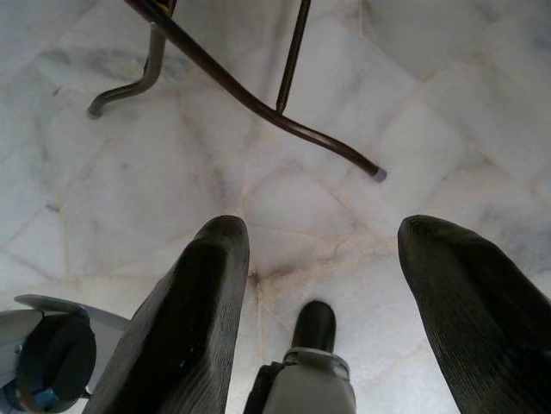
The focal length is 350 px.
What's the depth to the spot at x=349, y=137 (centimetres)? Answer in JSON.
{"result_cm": 70.3}
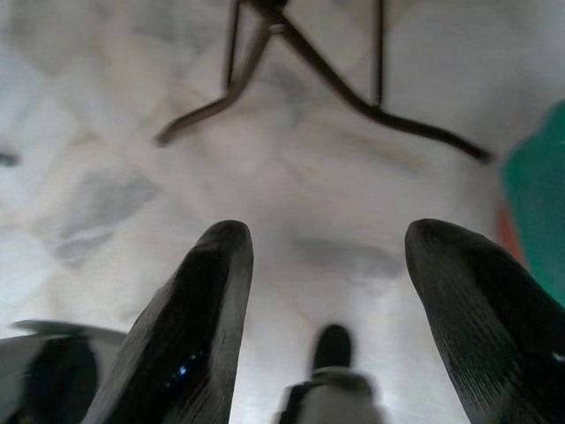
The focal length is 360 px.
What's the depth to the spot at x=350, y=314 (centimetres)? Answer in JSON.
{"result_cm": 62.4}
